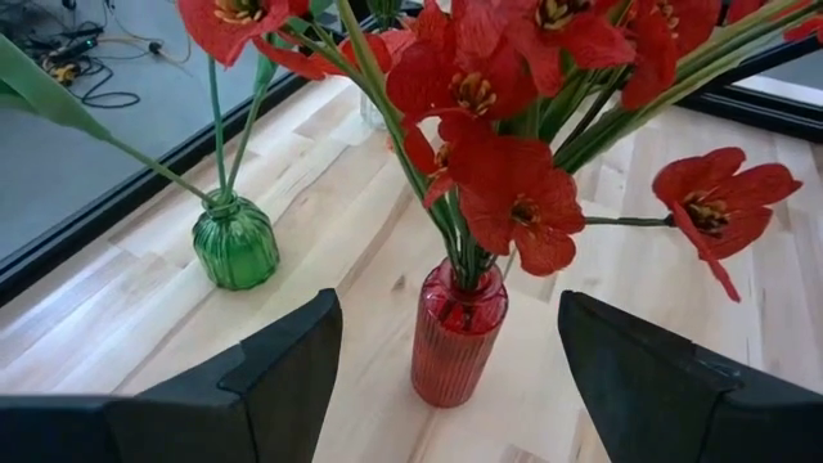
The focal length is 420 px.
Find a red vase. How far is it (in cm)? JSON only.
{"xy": [461, 315], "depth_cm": 23.1}
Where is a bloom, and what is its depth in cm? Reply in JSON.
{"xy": [518, 205], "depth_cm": 11.0}
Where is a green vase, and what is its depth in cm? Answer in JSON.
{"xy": [235, 246], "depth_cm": 33.6}
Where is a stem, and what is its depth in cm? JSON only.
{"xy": [221, 167], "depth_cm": 32.2}
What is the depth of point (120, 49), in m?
2.302
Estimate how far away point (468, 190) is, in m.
0.108
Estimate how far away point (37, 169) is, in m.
1.668
